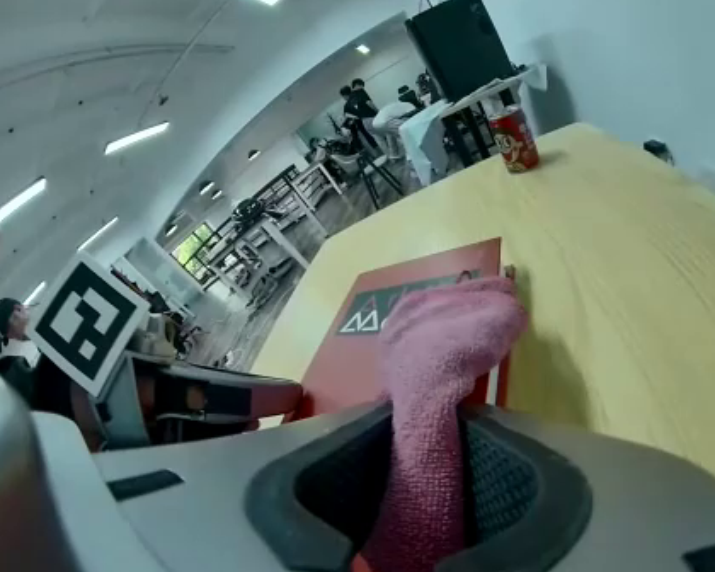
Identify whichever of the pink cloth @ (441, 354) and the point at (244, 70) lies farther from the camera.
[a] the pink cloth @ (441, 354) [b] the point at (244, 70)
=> b
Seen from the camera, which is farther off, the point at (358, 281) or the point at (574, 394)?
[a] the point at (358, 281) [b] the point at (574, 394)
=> a
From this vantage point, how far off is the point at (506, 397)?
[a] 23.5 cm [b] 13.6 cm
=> b
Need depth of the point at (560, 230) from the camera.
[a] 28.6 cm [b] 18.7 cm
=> b
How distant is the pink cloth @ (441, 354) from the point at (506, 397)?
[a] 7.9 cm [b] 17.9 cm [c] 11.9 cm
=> a
